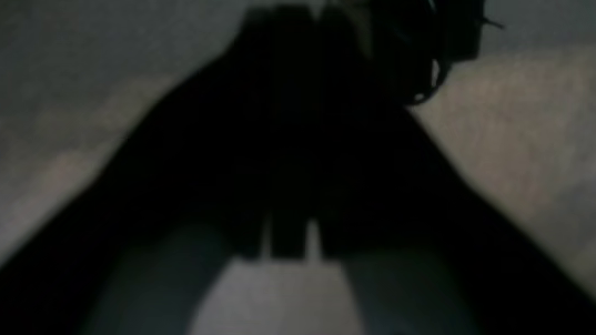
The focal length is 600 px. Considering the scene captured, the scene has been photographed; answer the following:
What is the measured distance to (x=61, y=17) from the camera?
2.142 feet

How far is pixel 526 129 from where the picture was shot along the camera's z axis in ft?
2.640

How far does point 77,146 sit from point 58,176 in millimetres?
62

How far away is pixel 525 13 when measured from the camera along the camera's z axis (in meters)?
0.690

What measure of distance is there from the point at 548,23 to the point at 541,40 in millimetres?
23

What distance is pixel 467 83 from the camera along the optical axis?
0.754m

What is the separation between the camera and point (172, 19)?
0.658 meters

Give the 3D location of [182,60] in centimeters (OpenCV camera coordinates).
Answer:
(-13.6, -12.6, 69.4)

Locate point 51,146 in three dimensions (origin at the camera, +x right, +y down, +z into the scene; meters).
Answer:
(-0.318, -0.028, 0.773)

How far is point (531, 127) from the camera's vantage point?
2.639 feet

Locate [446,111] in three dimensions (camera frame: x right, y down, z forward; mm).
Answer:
(191, -74, 783)

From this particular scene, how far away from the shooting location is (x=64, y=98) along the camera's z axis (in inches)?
28.50

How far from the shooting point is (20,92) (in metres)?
0.717

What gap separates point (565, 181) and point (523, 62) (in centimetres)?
22.3

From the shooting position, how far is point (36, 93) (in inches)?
28.33

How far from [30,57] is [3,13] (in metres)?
0.059
